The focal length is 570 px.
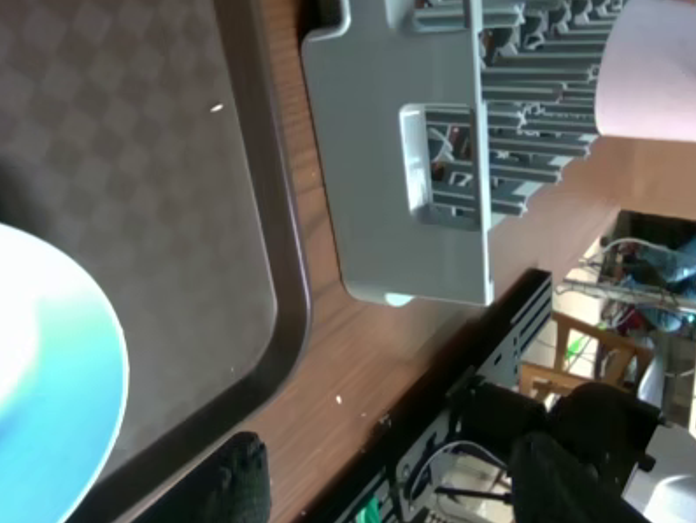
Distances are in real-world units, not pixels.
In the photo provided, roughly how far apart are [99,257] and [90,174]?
0.033 m

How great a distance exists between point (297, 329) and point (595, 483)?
25.8 cm

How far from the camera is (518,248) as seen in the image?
568 millimetres

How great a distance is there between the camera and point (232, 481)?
0.076 metres

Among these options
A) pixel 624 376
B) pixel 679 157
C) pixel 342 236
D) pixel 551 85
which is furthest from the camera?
pixel 624 376

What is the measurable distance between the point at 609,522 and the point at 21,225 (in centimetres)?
21.6

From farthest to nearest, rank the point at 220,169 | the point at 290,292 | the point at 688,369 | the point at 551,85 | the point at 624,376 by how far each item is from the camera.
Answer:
the point at 688,369
the point at 624,376
the point at 551,85
the point at 290,292
the point at 220,169

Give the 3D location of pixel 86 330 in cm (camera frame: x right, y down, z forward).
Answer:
(-9.0, 2.4, 20.2)

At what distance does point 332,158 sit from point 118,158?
4.74 inches

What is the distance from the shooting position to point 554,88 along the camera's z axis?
368 mm

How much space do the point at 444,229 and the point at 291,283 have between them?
88mm

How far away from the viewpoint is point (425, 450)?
0.439 meters

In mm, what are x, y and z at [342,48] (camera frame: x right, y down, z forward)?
(-2, -105, 282)

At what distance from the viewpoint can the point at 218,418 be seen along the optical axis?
297 millimetres

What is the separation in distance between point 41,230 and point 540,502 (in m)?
0.204

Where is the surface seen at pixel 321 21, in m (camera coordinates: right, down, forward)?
(-0.014, -0.127, 0.304)

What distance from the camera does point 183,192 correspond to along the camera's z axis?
0.261 metres

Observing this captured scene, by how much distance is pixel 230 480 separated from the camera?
76mm

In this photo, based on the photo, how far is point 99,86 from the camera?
0.734ft

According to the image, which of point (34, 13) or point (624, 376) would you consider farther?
point (624, 376)

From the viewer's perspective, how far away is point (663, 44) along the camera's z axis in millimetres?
278

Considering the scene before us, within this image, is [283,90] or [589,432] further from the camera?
[589,432]

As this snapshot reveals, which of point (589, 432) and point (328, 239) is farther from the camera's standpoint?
point (589, 432)
